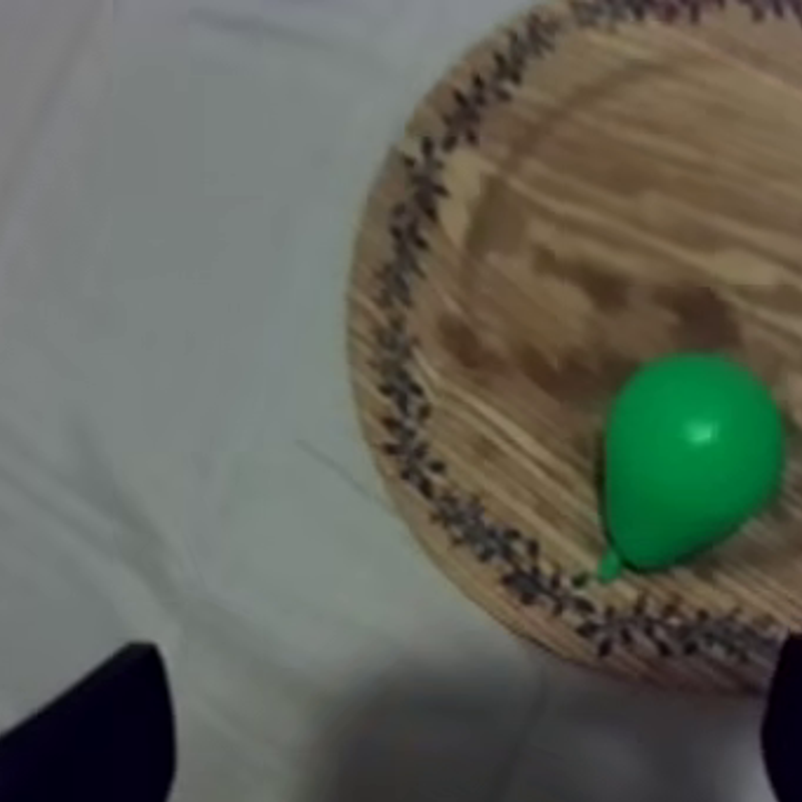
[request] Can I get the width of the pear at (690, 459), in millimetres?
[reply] Roughly 73 mm
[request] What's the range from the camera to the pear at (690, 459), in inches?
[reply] Roughly 13.0 in
